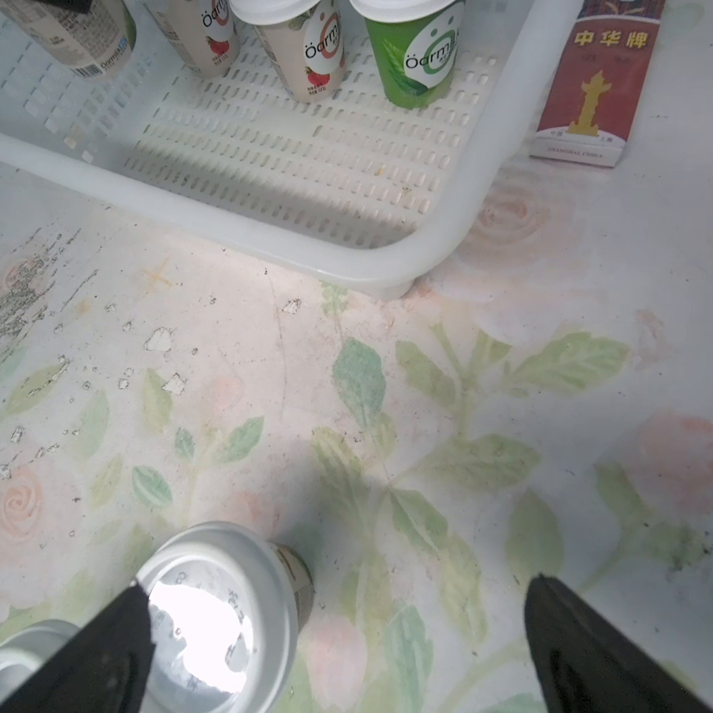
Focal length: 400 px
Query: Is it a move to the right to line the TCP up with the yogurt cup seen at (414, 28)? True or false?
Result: true
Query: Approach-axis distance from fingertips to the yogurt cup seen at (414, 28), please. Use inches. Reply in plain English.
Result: Depth-wise, along the approach, the yogurt cup seen at (414, 28) lies in front of the fingers by 8.2 inches.
